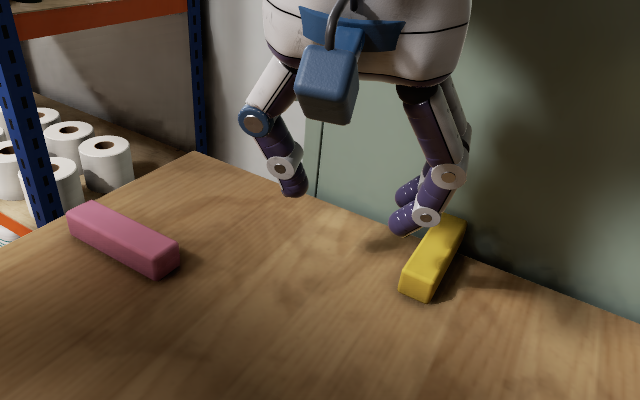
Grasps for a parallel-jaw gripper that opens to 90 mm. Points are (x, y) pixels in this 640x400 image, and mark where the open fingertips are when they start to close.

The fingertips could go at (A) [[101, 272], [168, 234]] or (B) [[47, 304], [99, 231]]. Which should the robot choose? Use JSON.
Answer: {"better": "A", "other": "finger_hits_object"}

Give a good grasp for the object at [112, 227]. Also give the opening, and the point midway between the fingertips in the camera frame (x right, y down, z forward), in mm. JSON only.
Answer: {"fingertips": [[98, 282], [145, 217]], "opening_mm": 74, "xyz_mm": [-141, 34, 332]}

